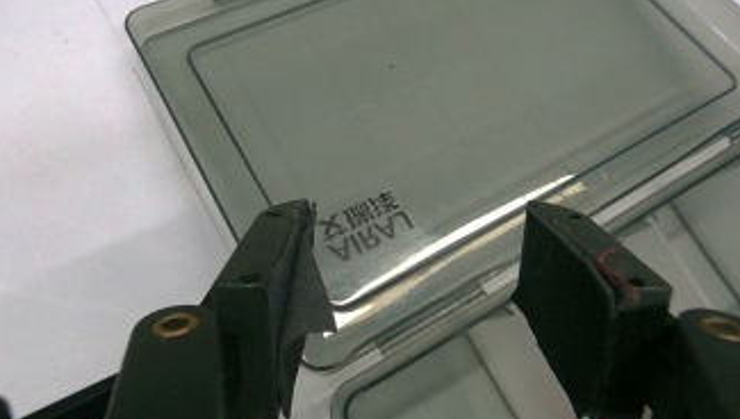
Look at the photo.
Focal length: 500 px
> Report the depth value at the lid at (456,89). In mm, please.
~188 millimeters.
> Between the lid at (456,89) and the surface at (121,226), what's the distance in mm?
~126 millimeters.
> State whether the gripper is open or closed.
The gripper is open.
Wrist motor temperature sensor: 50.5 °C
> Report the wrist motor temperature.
The wrist motor temperature is 50.5 °C.
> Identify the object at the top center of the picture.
It is a translucent grey plastic lid with printed text on it.
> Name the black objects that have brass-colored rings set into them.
They are the fingers of the gripper.
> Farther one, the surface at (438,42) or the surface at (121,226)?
The surface at (438,42).
